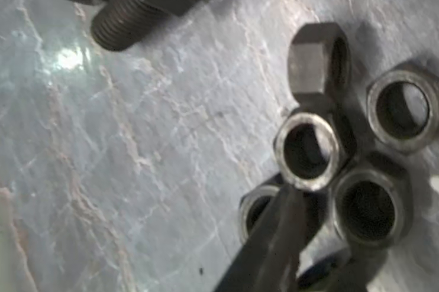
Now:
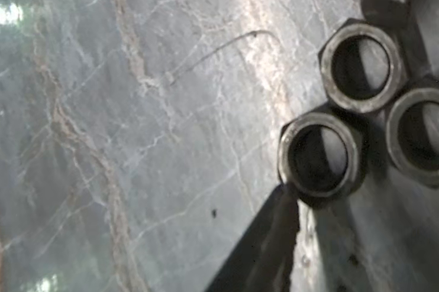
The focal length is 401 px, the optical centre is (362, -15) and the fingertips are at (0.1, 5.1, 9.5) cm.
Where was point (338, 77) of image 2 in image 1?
[292, 159]
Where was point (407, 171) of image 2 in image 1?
[352, 241]
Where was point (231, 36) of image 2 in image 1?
[203, 118]
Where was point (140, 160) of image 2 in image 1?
[140, 228]
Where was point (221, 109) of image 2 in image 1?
[200, 180]
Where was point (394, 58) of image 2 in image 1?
[333, 140]
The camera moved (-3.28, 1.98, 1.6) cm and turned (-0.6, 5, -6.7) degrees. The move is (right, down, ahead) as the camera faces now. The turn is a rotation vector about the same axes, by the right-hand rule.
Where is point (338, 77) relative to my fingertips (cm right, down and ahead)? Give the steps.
Match in image 1: (292, 159)
Lens distortion: small
Corrected for the turn = (292, 159) rotated by (0.6, -5, 6.7) degrees = (236, 146)
Shift in x = 236 − 338 = -102 px
Pixels from centre = 236 − 362 = -126 px
Depth = (focal length × move right − pixels from centre × move ahead) / shift = (401 × (-3.28) − (-126) × 1.6) / (-102) = (-1315.28 − (-201.6)) / (-102) = -1113.68 / (-102) = 10.9 cm
Right of the camera = (x − centre x) × depth / focal length = (338 − 362) × 10.9 / 401 = -0.7 cm
Down from the camera = (y − centre y) × depth / focal length = (77 − (-15)) × 10.9 / 401 = 2.5 cm
From the fingertips = (right, down, depth) − fingertips = (-0.7, 2.5, 10.9) − (0.1, 5.1, 9.5) = (-0.8, -2.6, 1.4) cm
Between the fingers? no
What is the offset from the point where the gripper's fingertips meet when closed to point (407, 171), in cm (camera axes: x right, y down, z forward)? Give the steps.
Match in image 1: (352, 241)
Lens distortion: small
Corrected for the turn = (352, 241) rotated by (0.6, -5, 6.7) degrees = (287, 233)
Shift in x = 287 − 407 = -120 px
Pixels from centre = 287 − 362 = -75 px
Depth = (focal length × move right − pixels from centre × move ahead) / shift = (401 × (-3.28) − (-75) × 1.6) / (-120) = (-1315.28 − (-120)) / (-120) = -1195.28 / (-120) = 10.0 cm
Right of the camera ≈ 1.1 cm
Down from the camera ≈ 4.3 cm
From the fingertips = (right, down, depth) − fingertips = (1.1, 4.3, 10.0) − (0.1, 5.1, 9.5) = (1.0, -0.8, 0.5) cm
Between the fingers? maybe
